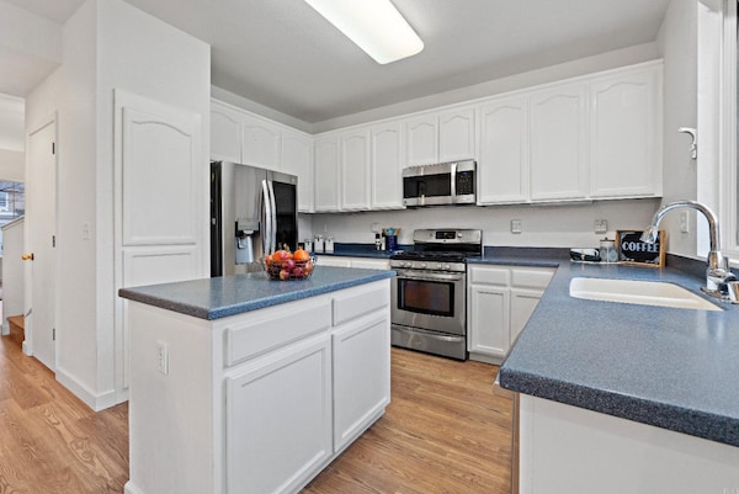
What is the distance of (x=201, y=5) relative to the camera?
2.41m

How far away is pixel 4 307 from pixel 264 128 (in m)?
3.44

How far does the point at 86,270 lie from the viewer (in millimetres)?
2382

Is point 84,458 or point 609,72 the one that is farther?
point 609,72

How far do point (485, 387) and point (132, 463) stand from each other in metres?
2.16

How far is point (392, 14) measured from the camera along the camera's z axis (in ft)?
7.83

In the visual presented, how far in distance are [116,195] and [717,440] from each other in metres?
2.89

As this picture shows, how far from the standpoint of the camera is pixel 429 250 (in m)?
3.82

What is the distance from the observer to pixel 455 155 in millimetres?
3446

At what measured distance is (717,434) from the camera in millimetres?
435

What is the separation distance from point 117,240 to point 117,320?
1.76 feet

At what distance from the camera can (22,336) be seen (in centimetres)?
372

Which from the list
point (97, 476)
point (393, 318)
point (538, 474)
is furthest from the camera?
point (393, 318)

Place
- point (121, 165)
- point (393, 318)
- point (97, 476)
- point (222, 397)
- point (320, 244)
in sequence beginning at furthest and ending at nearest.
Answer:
1. point (320, 244)
2. point (393, 318)
3. point (121, 165)
4. point (97, 476)
5. point (222, 397)

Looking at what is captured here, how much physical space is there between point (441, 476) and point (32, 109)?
4236mm

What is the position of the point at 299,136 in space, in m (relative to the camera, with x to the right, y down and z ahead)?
(-0.82, -1.31, 4.24)

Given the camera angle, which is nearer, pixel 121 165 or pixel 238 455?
pixel 238 455

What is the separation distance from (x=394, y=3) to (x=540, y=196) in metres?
1.88

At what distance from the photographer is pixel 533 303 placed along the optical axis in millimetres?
2833

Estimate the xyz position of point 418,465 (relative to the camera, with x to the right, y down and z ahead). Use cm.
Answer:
(24, 106, 172)

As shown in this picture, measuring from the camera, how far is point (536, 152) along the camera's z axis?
3047 mm

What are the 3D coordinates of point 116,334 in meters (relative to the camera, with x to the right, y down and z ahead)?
(-1.69, 0.58, 2.39)

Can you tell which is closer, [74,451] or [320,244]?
[74,451]
